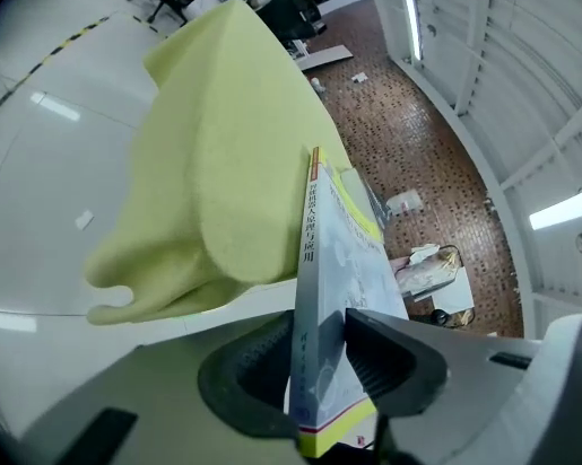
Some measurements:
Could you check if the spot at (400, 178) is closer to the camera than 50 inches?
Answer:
No.
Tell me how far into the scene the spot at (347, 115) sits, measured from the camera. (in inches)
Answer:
Approx. 109.5 inches.
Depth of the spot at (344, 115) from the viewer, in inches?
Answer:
Approx. 110.9 inches.
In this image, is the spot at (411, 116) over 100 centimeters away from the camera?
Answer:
Yes.
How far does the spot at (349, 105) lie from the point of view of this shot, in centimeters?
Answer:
Approx. 277.2 centimeters.
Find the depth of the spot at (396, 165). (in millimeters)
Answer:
Approx. 2277 millimeters.
